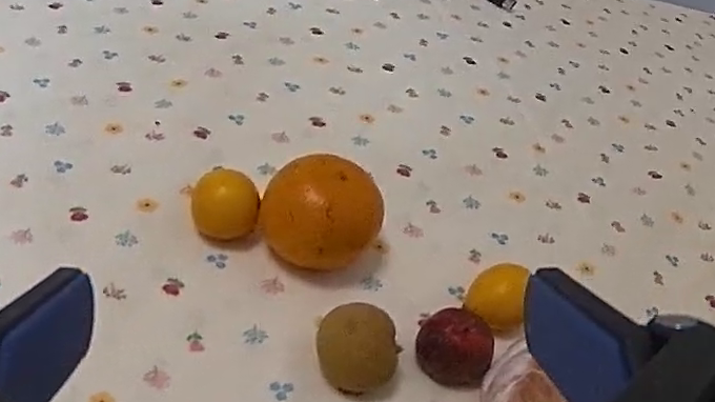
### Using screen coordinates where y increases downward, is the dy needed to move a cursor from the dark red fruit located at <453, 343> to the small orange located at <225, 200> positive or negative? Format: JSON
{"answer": "negative"}

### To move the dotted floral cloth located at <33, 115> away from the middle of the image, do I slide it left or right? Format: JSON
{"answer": "left"}

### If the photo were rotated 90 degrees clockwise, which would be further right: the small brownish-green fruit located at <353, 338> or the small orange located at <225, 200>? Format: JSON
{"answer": "the small orange"}

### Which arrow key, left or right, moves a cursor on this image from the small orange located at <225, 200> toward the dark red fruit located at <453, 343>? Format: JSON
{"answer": "right"}

